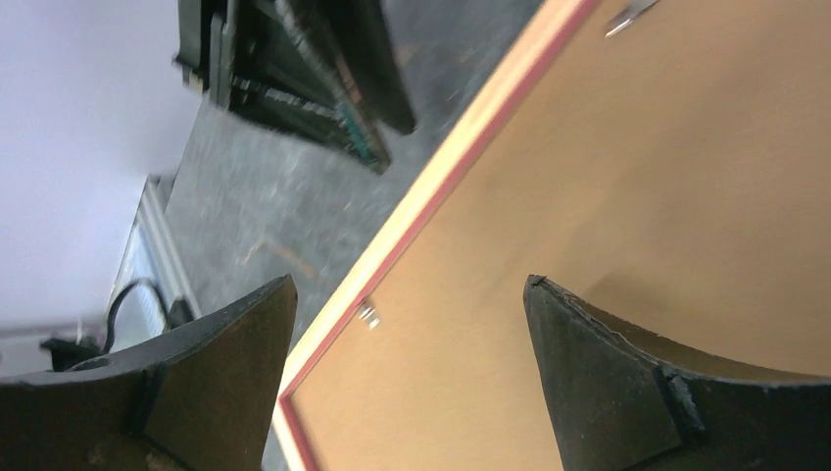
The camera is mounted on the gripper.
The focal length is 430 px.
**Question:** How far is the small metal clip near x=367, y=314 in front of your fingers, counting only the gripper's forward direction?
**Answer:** Estimated 4.6cm.

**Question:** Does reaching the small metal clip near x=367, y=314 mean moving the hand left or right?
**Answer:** Confirmed: left.

